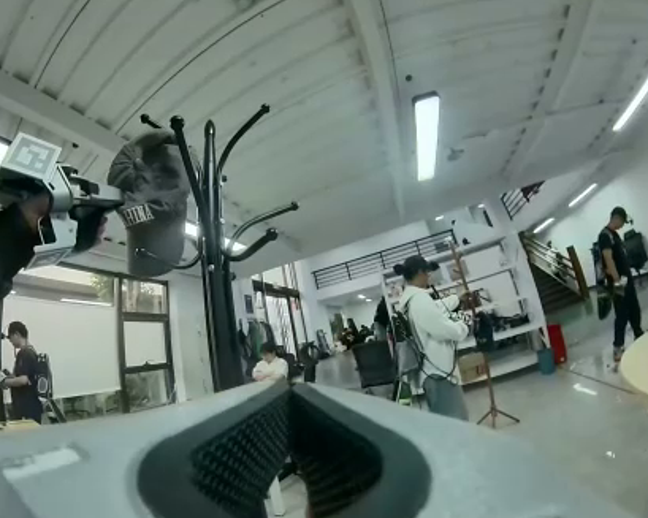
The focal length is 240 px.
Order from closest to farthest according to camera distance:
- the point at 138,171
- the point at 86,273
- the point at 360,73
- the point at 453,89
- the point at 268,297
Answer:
the point at 138,171, the point at 360,73, the point at 453,89, the point at 86,273, the point at 268,297

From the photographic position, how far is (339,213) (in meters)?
3.515

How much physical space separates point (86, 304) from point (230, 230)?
7.467 ft

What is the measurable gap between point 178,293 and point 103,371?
1680mm

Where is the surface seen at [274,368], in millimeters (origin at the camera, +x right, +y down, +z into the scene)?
(-583, 1332, 2687)

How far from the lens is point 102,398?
6.787 feet

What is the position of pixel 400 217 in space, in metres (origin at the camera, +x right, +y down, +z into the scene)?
(1.224, -0.662, 3.754)

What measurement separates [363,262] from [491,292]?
2.538 m

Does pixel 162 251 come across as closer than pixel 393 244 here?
Yes

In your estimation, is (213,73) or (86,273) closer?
(213,73)

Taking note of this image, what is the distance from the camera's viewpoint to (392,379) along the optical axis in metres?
2.644

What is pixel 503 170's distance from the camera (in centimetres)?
312.6

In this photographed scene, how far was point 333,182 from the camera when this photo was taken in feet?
9.079

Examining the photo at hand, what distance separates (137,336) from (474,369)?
184.25 inches

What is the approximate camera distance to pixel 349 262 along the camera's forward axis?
201.51 inches

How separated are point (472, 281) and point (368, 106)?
2690mm

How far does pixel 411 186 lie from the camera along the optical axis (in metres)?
3.125

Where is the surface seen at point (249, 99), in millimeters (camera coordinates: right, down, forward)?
(-516, -1166, 1494)

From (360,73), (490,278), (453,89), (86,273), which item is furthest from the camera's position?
(490,278)

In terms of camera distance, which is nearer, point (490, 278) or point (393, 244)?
point (490, 278)

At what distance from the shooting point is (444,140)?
2359mm

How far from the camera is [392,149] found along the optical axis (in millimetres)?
2118

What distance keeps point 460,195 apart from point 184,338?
191.22 inches
